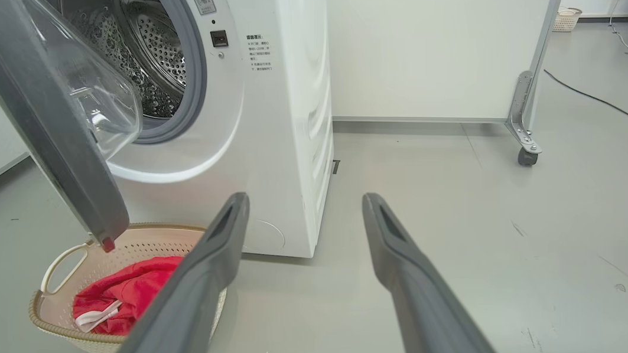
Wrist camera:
Camera-to-caster at x=527, y=157 range?
A) 1290 mm
B) 865 mm
B
Which would the camera see as farther away: the red clothes at x=122, y=298 or the spot at x=45, y=105?
A) the red clothes at x=122, y=298
B) the spot at x=45, y=105
A
From this vantage point, how far off is the cream basket at x=58, y=323?
A) 928 mm
B) 273 mm
C) 411 mm
D) 617 mm
C
Pick the nearer of the washing machine at x=270, y=111 and the spot at x=542, y=227.
A) the spot at x=542, y=227
B) the washing machine at x=270, y=111
B
Where along the depth axis is the spot at x=376, y=176, counting from the camera?
A) 587 mm
B) 902 mm
B
The cream basket at x=58, y=323 to the spot at x=45, y=105, how far?
A) 680 mm
B) 1158 mm
C) 234 mm
D) 399 mm
D
